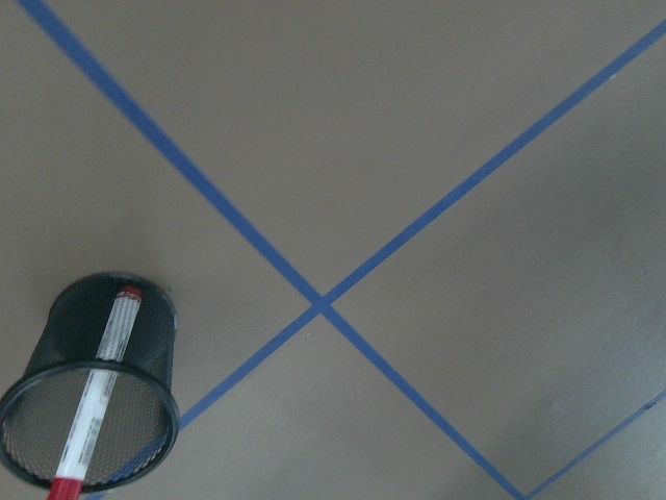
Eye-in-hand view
Are the camera and point x=494, y=396 separated by more than 20 cm?
Answer:
yes
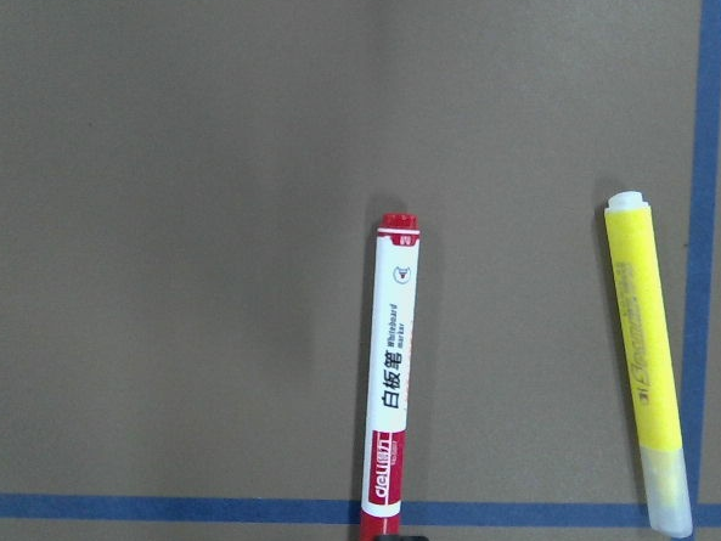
Are the camera and point x=519, y=344 separated by more than 9.3 cm?
Answer:
yes
